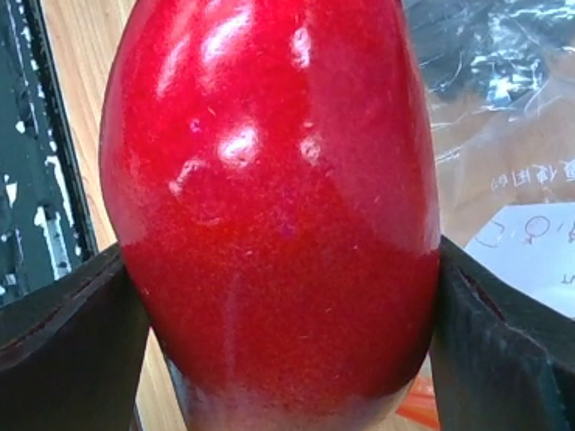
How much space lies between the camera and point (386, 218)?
10.0 centimetres

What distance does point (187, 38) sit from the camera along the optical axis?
0.09 m

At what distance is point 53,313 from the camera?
0.10 m

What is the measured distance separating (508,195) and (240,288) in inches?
5.67

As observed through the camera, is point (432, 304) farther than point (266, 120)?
Yes

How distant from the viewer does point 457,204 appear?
24.2 cm

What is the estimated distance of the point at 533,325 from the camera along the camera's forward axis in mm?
89

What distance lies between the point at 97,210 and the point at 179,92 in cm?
31.4

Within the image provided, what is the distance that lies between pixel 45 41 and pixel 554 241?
34.7cm

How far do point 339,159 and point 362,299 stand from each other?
0.03 metres

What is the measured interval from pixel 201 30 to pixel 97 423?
70mm

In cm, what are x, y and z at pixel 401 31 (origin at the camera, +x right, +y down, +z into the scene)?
(2.0, -3.2, 10.1)

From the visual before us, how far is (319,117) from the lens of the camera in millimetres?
92

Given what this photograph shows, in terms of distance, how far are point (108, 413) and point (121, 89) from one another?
59mm

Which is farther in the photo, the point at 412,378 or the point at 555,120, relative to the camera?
the point at 555,120

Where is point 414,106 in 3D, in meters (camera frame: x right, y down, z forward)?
(0.022, -0.019, 0.103)

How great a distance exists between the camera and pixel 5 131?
1.330 feet

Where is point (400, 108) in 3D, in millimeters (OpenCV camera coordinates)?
(19, -18, 99)

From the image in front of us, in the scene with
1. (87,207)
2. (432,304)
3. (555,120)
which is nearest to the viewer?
(432,304)

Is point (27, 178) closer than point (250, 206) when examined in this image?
No

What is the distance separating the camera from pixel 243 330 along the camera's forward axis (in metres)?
0.10

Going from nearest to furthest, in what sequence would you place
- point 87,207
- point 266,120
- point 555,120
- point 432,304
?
point 266,120 → point 432,304 → point 555,120 → point 87,207

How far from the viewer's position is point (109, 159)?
4.18 inches
